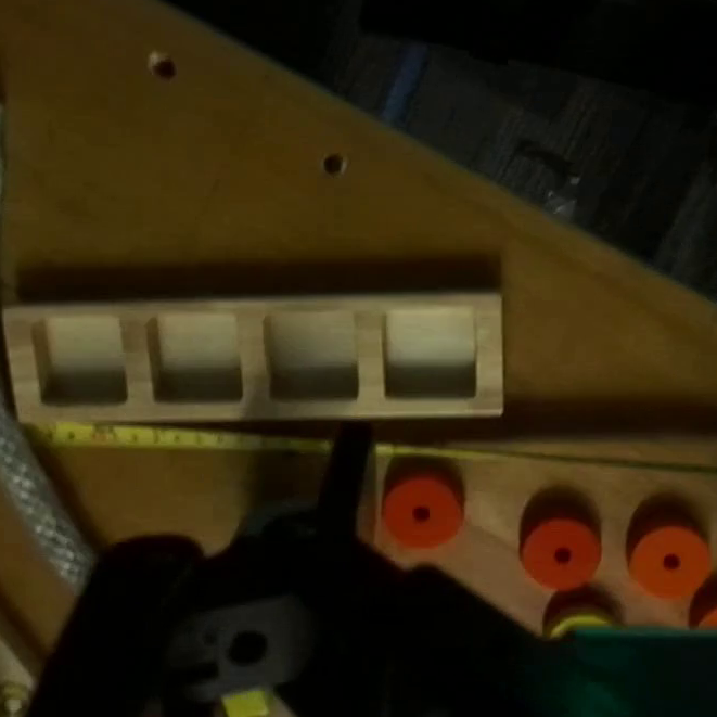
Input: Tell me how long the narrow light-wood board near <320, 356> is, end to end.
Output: I'd say 8.4in.
